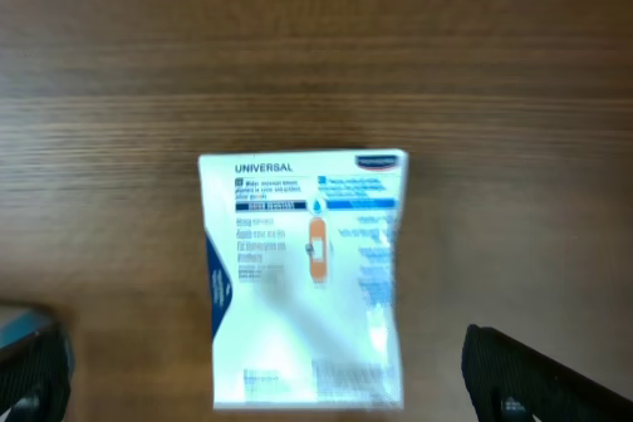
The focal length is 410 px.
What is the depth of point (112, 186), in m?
0.201
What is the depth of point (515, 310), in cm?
20.5
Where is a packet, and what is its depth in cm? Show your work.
Pixel: (302, 207)
Edges: (210, 281), (394, 278)
Apparent size = √((394 - 210)² + (281 - 278)²) = 184 px
Real size ≈ 7.3 cm
Depth = focal length · real size / apparent size = 410 · 7.3 / 184 = 16.3 cm
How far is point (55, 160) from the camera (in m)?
0.201
